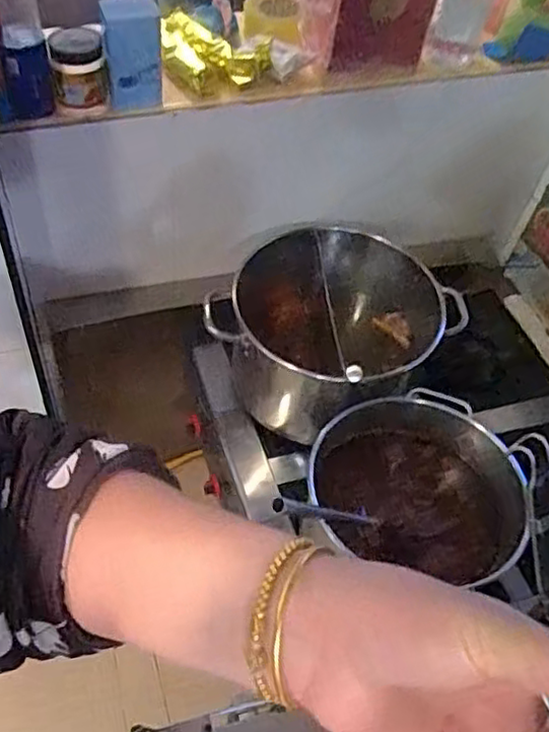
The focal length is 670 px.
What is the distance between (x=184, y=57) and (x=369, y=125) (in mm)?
339

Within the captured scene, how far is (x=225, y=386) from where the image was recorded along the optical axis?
4.351ft

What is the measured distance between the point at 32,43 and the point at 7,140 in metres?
0.133

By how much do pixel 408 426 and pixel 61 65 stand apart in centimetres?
73.0

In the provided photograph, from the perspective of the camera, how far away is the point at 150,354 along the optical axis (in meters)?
1.325

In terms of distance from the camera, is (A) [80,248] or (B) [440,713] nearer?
(B) [440,713]

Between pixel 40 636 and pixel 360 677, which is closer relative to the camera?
pixel 360 677

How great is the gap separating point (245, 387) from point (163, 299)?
230 mm

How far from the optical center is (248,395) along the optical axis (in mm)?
1271

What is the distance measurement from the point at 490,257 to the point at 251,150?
0.594 m

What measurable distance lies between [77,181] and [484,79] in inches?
27.22

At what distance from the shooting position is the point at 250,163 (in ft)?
3.914

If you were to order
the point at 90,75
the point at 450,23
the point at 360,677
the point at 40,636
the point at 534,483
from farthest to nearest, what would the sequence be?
the point at 450,23, the point at 90,75, the point at 534,483, the point at 40,636, the point at 360,677

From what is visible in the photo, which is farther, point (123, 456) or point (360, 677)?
point (123, 456)

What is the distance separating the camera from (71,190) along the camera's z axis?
3.546 ft

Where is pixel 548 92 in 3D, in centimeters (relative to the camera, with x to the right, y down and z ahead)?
(45.5, -45.8, 121.1)

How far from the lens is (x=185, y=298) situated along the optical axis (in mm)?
1283

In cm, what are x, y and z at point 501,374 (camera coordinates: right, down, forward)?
(44.1, 1.9, 137.5)

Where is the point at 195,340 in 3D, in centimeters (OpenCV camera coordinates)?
(-16.0, -5.0, 132.6)

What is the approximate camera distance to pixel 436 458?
1.064m

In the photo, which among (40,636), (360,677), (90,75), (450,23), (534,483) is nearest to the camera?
(360,677)

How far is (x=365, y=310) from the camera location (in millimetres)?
1258

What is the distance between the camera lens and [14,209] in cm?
102.7
